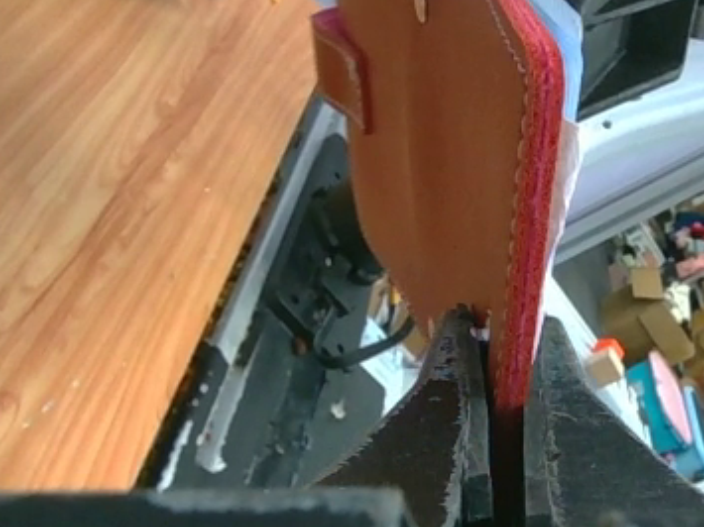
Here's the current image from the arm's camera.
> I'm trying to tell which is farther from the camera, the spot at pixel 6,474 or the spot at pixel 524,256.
spot at pixel 6,474
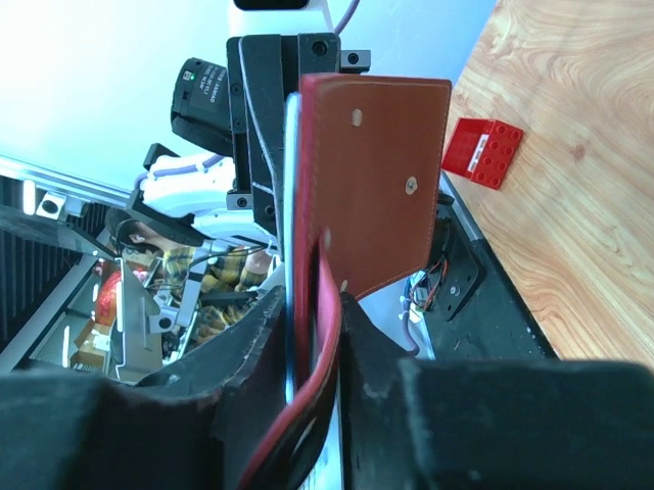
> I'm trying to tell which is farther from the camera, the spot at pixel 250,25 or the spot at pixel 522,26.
spot at pixel 522,26
